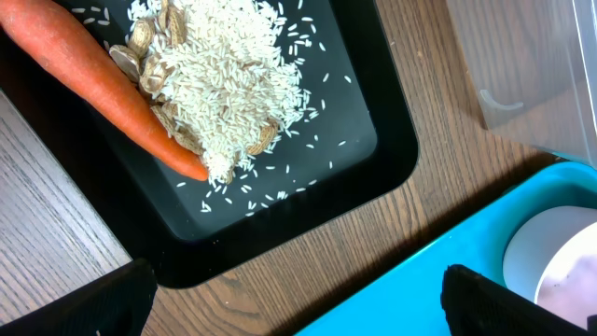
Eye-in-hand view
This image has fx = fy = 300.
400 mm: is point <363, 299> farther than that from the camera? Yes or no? no
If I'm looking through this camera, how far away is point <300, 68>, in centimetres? I'd estimate 19.9 cm.
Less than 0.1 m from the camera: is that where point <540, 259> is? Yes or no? no
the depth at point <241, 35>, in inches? Looks like 7.1 in.
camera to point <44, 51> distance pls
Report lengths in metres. 0.149 m from the camera.
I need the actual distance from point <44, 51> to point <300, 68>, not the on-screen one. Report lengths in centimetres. About 13.7 cm, straight-line.
